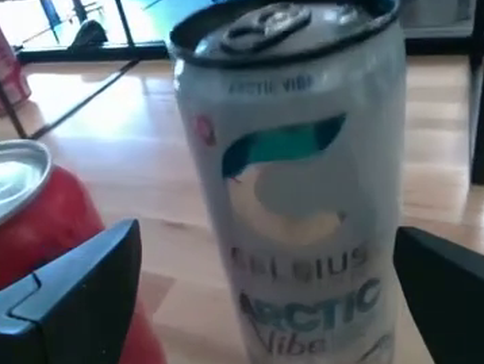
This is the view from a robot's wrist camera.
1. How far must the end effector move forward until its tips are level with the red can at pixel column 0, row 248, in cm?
0.7 cm.
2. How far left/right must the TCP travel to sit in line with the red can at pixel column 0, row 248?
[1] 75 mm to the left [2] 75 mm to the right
1
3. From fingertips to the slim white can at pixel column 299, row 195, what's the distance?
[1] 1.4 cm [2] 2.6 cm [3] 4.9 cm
1
